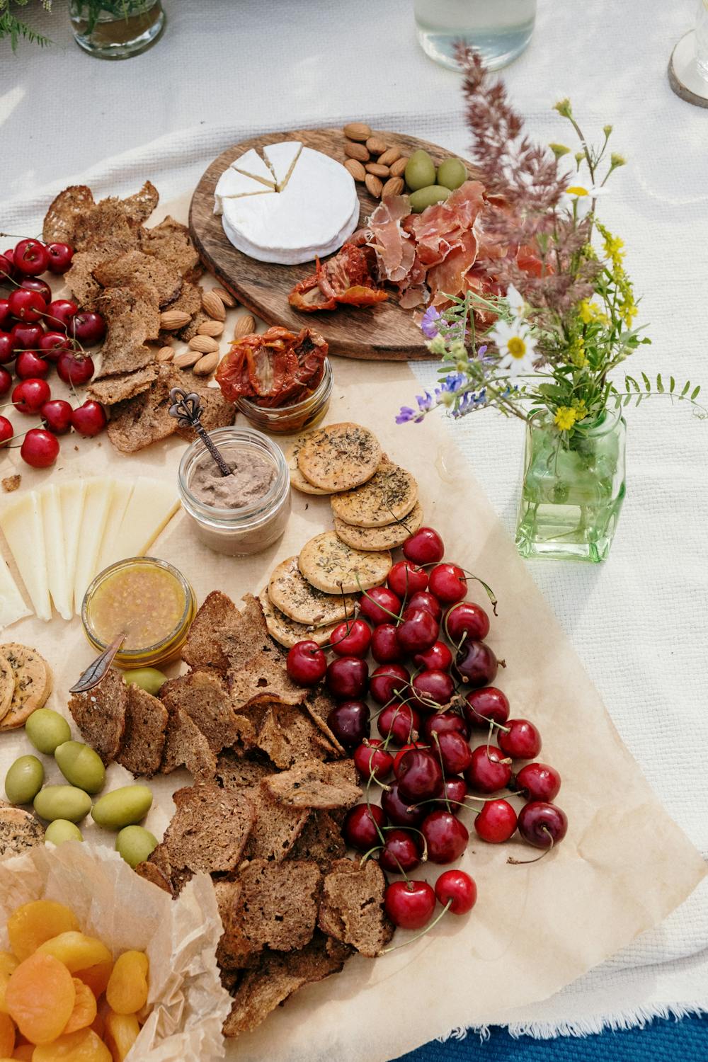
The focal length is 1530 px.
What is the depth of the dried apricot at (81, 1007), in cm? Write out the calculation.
Opposite edges: (78, 978), (68, 1035)
Physical size ≈ 3.0 cm
Size in pixels = sqrt((78 - 68)^2 + (1035 - 978)^2) = 58 px
Distance = focal length * physical size / size in pixels = 1530 * 3.0 / 58 = 79.1 cm
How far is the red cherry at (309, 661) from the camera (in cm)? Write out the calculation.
Opposite edges: (308, 640), (308, 688)
Physical size ≈ 2.9 cm
Size in pixels = 688 - 640 = 48 px
Distance = focal length * physical size / size in pixels = 1530 * 2.9 / 48 = 92.4 cm
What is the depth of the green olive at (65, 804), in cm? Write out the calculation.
Opposite edges: (33, 802), (91, 804)
Physical size ≈ 3.4 cm
Size in pixels = sqrt((91 - 33)^2 + (804 - 802)^2) = 58 px
Distance = focal length * physical size / size in pixels = 1530 * 3.4 / 58 = 89.7 cm
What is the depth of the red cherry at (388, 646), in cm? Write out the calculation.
Opposite edges: (386, 623), (386, 664)
Physical size ≈ 2.4 cm
Size in pixels = 664 - 623 = 41 px
Distance = focal length * physical size / size in pixels = 1530 * 2.4 / 41 = 89.6 cm
